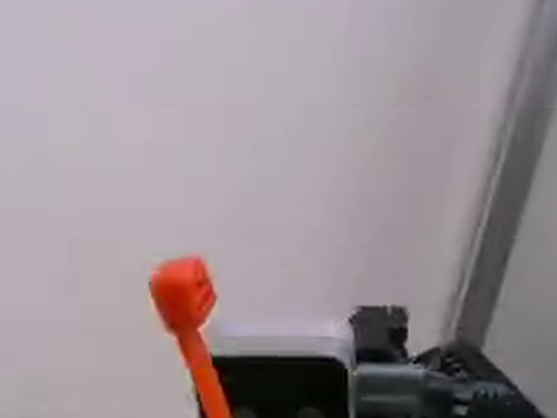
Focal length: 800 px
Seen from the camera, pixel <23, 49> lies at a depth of 84.5 cm.
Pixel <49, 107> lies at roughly 85.8 cm from the camera.
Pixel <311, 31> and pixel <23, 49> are 29.4 cm apart.
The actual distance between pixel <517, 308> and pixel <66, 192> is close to 53.4 cm.
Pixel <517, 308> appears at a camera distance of 93.6 cm.
